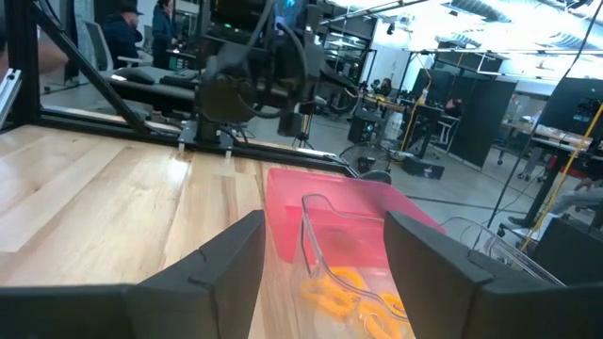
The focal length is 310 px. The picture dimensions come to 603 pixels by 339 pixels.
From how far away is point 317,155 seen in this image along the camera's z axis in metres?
0.852

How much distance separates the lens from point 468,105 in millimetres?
5056

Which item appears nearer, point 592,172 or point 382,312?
point 382,312

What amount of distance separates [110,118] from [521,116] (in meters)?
5.651

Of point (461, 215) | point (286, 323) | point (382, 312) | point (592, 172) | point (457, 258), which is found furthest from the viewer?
point (461, 215)

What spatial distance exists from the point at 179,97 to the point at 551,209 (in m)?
3.211

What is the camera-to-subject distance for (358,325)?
0.325 meters

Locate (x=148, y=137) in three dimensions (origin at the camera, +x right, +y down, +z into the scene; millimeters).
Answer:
(-337, -76, 680)

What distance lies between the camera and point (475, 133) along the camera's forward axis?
498.2cm

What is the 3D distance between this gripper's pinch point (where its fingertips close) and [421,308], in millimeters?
40

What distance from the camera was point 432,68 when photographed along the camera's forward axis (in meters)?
5.007

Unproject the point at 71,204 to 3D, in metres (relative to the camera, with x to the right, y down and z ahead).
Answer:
(-0.305, 0.044, 0.405)

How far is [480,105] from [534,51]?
1.022 metres

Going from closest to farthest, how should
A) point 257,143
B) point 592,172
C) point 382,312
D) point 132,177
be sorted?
point 382,312, point 132,177, point 257,143, point 592,172

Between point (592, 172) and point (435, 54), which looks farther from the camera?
point (435, 54)

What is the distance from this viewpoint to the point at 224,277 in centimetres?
6.2

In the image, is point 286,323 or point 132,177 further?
point 132,177

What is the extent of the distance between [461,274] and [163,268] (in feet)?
1.115

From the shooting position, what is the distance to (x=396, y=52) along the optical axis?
521.2cm

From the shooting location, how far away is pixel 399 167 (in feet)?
14.327

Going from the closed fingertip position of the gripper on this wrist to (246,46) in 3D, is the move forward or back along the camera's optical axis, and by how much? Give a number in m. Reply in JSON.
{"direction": "forward", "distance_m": 0.241}

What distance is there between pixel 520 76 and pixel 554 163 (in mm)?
2736

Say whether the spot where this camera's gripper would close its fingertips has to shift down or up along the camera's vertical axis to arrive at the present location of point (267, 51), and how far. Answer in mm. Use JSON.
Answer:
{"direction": "up", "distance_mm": 165}

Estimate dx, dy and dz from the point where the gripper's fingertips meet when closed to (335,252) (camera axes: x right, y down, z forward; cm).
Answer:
(3.9, 9.0, 29.9)

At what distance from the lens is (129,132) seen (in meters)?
0.669

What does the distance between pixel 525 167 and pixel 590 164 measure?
371.0 cm

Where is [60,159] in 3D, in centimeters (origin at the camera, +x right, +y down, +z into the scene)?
(-40.6, -2.1, 51.5)
